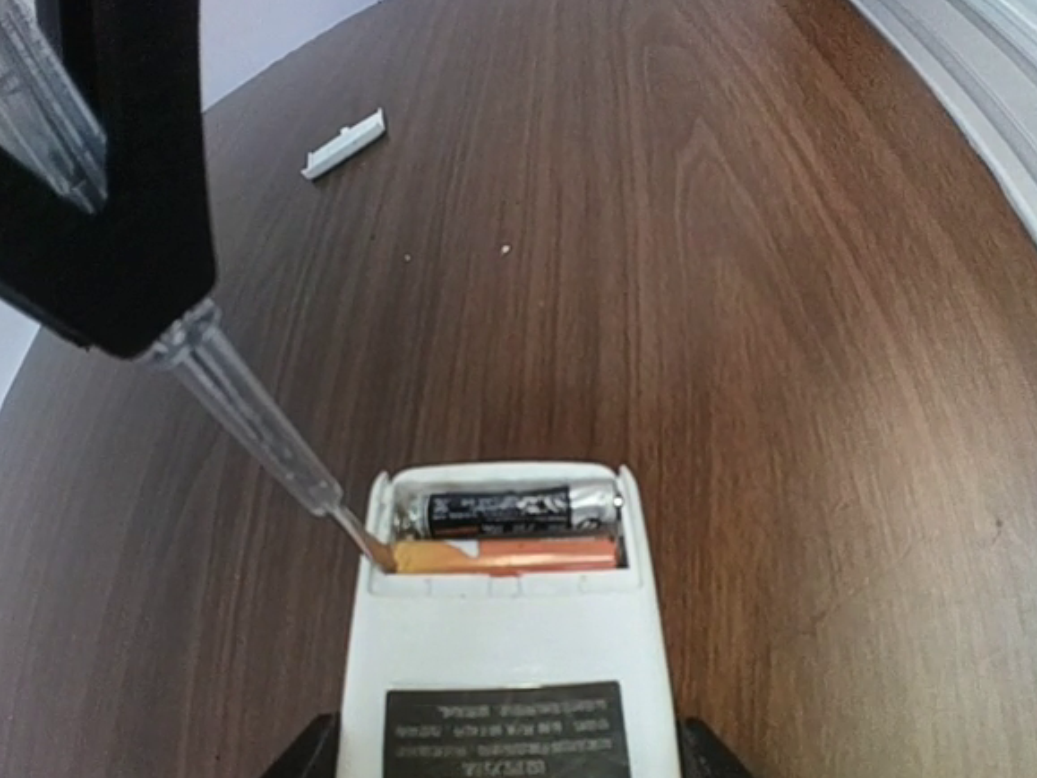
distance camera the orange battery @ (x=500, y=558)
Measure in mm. 109
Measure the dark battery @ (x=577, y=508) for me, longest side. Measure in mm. 44
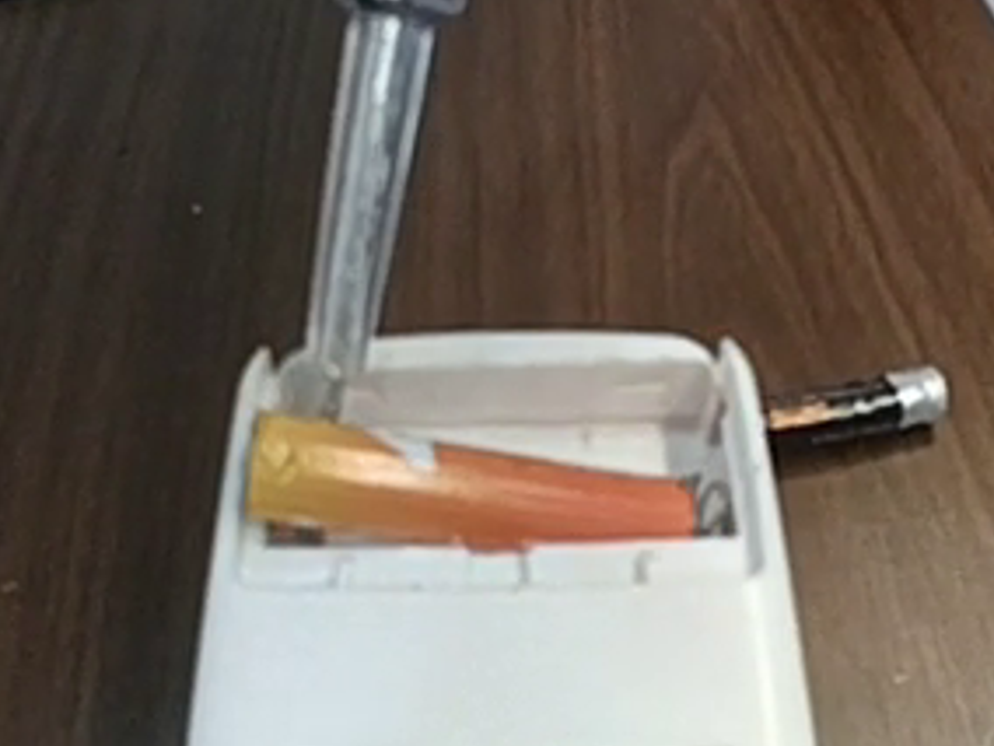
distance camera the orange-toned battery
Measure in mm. 109
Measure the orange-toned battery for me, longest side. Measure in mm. 42
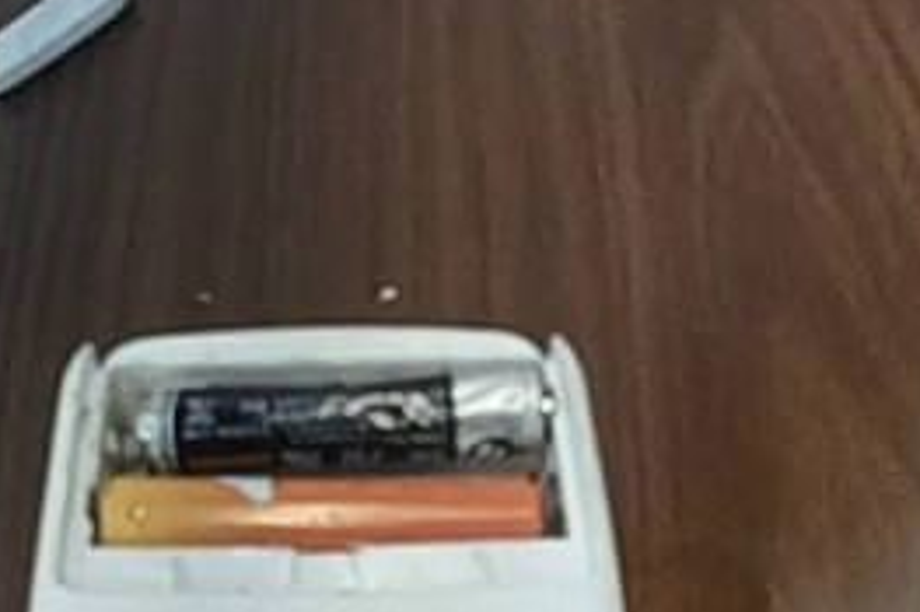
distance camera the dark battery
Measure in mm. 115
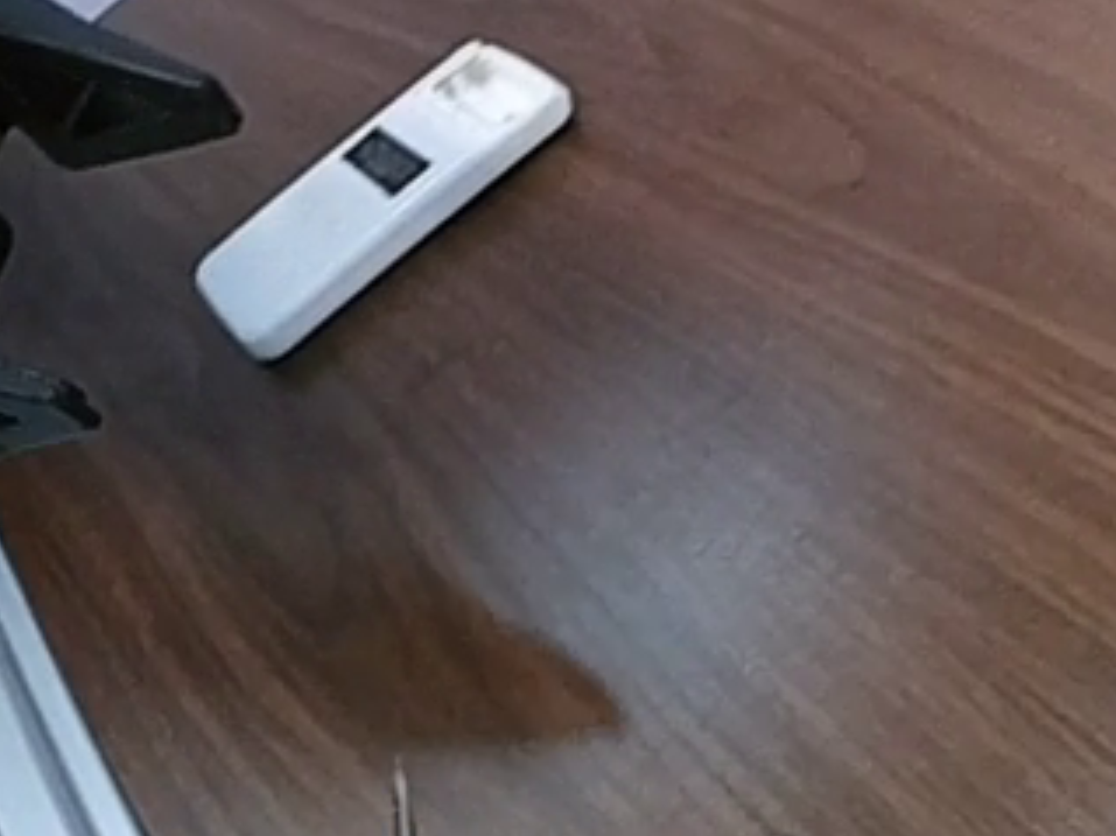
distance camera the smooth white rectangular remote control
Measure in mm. 371
